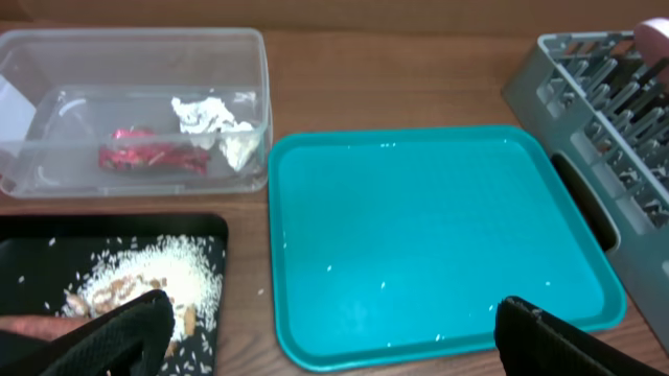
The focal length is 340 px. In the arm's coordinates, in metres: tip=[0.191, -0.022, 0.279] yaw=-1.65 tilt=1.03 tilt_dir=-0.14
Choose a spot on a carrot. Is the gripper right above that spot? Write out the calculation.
Carrot: pixel (45, 328)
Spot straight below the gripper: below the image
Gap right in the image ≈ -0.242 m
Gap up in the image ≈ 0.035 m
Image right, in the arm's axes = (cos(yaw), sin(yaw)) = (cos(-1.65), sin(-1.65)) = (-0.079, -0.997)
Image up, in the arm's axes = (-sin(yaw), cos(yaw)) = (0.997, -0.079)
Move = gap right × image right + gap up × image up = -0.242 × (-0.079, -0.997) + 0.035 × (0.997, -0.079) = (0.054, 0.239) m
Target = tip + move = (0.191, -0.022) + (0.054, 0.239) = (0.245, 0.217) m
Distance to move = √(0.054² + 0.239²) = 0.245 m
Lined up (within 0.02 m)? 0.245 ≥ 0.02, so no
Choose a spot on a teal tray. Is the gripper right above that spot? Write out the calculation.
Teal tray: pixel (429, 225)
Spot straight below the gripper: below the image
Gap right in the image ≈ 0.154 m
Gap up in the image ≈ 0.176 m
Image right, in the arm's axes = (cos(yaw), sin(yaw)) = (cos(-1.65), sin(-1.65)) = (-0.079, -0.997)
Image up, in the arm's axes = (-sin(yaw), cos(yaw)) = (0.997, -0.079)
Move = gap right × image right + gap up × image up = 0.154 × (-0.079, -0.997) + 0.176 × (0.997, -0.079) = (0.163, -0.167) m
Target = tip + move = (0.191, -0.022) + (0.163, -0.167) = (0.354, -0.189) m
Distance to move = √(0.163² + (-0.167)²) = 0.233 m
Lined up (within 0.02 m)? 0.233 ≥ 0.02, so no
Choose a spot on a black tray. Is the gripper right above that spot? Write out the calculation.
Black tray: pixel (47, 264)
Spot straight below the gripper: below the image
Gap right in the image ≈ -0.279 m
Gap up in the image ≈ 0.101 m
Image right, in the arm's axes = (cos(yaw), sin(yaw)) = (cos(-1.65), sin(-1.65)) = (-0.079, -0.997)
Image up, in the arm's axes = (-sin(yaw), cos(yaw)) = (0.997, -0.079)
Move = gap right × image right + gap up × image up = -0.279 × (-0.079, -0.997) + 0.101 × (0.997, -0.079) = (0.123, 0.270) m
Target = tip + move = (0.191, -0.022) + (0.123, 0.270) = (0.314, 0.248) m
Distance to move = √(0.123² + 0.270²) = 0.297 m
Lined up (within 0.02 m)? 0.297 ≥ 0.02, so no
